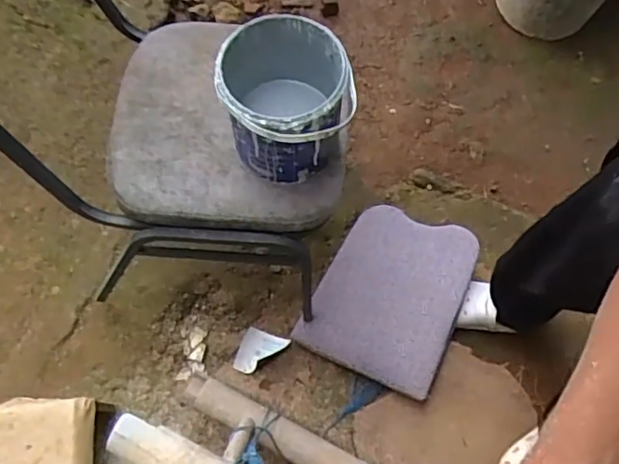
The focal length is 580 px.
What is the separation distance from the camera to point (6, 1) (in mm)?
1484

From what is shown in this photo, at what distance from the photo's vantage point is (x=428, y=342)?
1171 mm

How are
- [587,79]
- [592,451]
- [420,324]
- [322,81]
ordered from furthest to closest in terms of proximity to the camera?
[587,79] > [420,324] > [322,81] > [592,451]

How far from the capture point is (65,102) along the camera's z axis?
4.635 feet

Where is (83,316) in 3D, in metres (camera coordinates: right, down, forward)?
(-0.492, 0.183, 1.256)

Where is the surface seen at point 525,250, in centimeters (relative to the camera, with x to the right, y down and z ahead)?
(38.0, 3.2, 101.7)

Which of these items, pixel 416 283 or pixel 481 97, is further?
pixel 481 97

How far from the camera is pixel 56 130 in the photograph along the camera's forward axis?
1.397 m

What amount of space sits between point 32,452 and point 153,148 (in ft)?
1.852

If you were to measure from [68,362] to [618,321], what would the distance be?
44.44 inches

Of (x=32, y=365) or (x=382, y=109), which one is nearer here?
(x=32, y=365)

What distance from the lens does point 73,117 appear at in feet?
4.632

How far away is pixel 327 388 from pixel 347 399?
0.048m

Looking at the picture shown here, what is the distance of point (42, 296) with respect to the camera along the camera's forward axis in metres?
1.272

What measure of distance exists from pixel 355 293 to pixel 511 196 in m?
0.490

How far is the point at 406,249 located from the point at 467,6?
0.786 metres

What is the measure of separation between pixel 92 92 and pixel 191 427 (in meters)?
0.833

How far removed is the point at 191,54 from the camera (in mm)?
1015

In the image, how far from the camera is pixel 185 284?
1306 mm

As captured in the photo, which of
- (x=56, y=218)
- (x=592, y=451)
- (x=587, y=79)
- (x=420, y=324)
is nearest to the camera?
(x=592, y=451)

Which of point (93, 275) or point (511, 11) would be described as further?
point (511, 11)

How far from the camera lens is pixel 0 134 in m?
0.740

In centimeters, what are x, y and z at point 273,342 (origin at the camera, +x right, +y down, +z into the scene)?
(-8.0, 24.6, 128.9)
